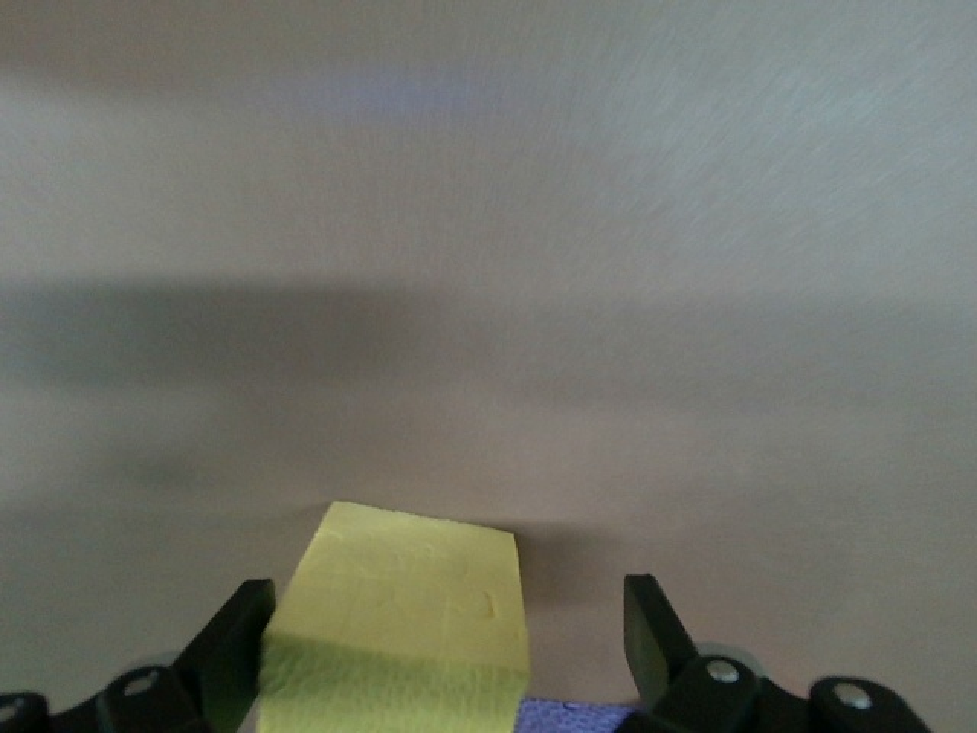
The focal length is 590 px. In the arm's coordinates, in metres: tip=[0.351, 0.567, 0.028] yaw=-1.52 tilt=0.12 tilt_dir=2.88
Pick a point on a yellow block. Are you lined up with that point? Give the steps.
Yellow block: pixel (405, 610)
Where the gripper would land: (453, 584)
Error right in the picture ~ -0.010 m
Error up in the picture ~ 0.006 m (as if seen from straight overhead; perspective puts the point's pixel below the landing spot)
Picture right, in the arm's axes = (cos(yaw), sin(yaw)) = (cos(-1.52), sin(-1.52)) = (0.051, -0.999)
Picture up, in the arm's axes = (-sin(yaw), cos(yaw)) = (0.999, 0.051)
Move = error right * picture right + error up * picture up = -0.010 * (0.051, -0.999) + 0.006 * (0.999, 0.051) = (0.005, 0.010) m
New position = tip + move = (0.351, 0.567) + (0.005, 0.010) = (0.356, 0.577) m
Length of the move = sqrt(0.005**2 + 0.010**2) = 0.011 m
Lined up (within 0.02 m)? 0.011 < 0.02, so yes
